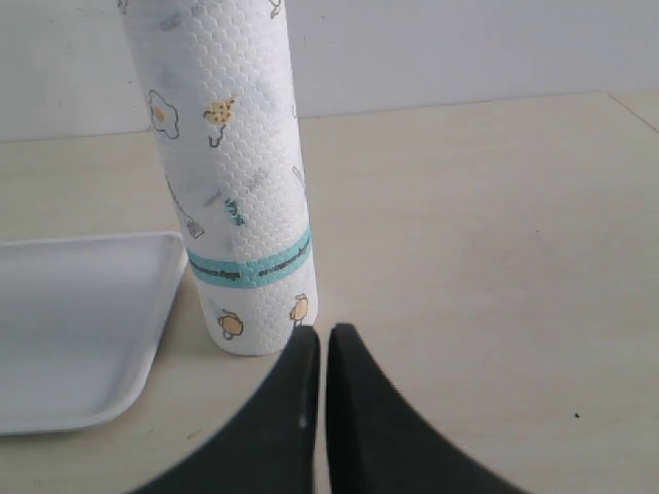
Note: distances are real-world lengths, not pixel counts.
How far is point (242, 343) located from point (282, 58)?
0.611 ft

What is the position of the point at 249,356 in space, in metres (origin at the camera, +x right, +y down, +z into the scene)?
(-0.054, 0.090, 0.348)

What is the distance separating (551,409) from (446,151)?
33.2cm

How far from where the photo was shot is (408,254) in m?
0.42

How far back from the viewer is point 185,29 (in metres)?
0.23

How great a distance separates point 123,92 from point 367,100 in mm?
313

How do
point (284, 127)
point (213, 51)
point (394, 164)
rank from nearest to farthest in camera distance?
point (213, 51), point (284, 127), point (394, 164)

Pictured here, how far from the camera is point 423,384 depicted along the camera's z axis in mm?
319

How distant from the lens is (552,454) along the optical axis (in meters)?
0.28

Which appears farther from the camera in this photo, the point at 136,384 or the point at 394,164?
the point at 394,164

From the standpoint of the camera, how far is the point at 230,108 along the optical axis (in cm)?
25.1

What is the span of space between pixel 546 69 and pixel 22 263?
62.6cm

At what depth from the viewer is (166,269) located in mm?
427

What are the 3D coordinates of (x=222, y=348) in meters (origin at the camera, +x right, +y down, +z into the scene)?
(-0.073, 0.085, 0.352)

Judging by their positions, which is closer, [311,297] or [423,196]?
[311,297]

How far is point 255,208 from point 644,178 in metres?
0.40

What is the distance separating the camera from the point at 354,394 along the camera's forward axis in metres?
0.09

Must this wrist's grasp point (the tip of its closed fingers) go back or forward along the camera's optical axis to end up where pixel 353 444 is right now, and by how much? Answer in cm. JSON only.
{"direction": "back", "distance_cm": 4.8}

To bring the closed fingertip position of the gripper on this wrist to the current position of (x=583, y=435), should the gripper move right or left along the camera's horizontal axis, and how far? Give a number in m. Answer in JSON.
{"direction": "right", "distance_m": 0.142}

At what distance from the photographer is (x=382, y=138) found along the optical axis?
612mm

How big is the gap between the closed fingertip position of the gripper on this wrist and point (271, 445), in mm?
51

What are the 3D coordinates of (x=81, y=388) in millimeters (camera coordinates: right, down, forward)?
(-162, 107, 337)

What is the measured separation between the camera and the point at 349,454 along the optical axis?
73 mm

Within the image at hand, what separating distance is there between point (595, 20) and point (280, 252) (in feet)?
1.75

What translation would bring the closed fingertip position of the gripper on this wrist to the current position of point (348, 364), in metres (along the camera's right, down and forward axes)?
(0.004, -0.006, -0.025)

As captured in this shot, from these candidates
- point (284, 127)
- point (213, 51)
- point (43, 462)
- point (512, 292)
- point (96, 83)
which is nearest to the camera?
point (213, 51)

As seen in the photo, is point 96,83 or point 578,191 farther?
point 96,83
